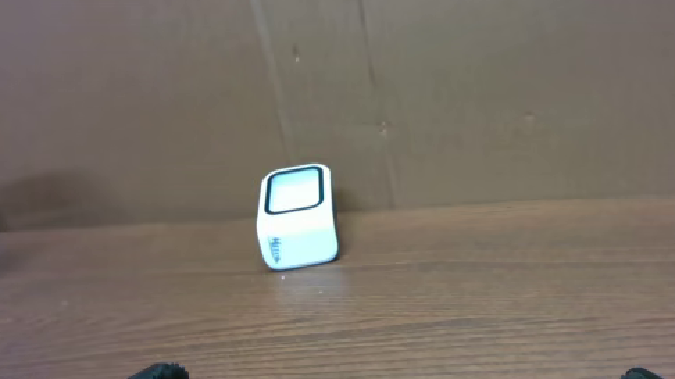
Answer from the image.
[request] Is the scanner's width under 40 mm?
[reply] No.
